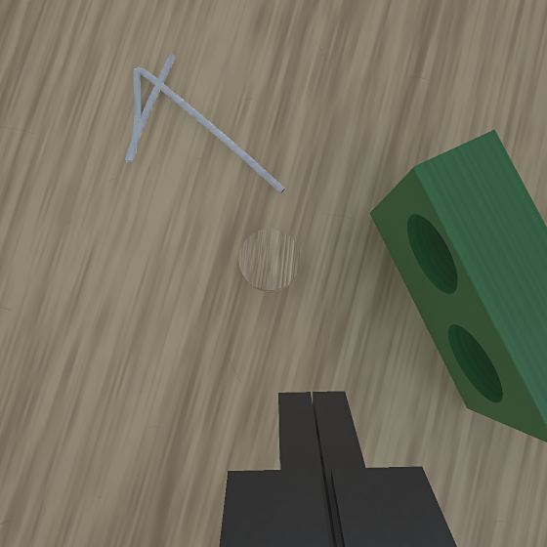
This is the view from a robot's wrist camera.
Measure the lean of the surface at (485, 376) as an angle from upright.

about 50 degrees

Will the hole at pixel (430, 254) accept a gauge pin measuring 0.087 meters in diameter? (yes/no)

no

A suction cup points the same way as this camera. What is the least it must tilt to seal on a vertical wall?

about 84 degrees

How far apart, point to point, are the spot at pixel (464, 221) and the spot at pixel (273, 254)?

about 0.113 meters

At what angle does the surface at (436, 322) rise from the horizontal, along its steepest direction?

about 90 degrees

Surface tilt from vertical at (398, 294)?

about 90 degrees

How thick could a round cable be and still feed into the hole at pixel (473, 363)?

about 0.047 meters

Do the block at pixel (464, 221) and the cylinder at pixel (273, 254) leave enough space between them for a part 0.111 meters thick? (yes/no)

no

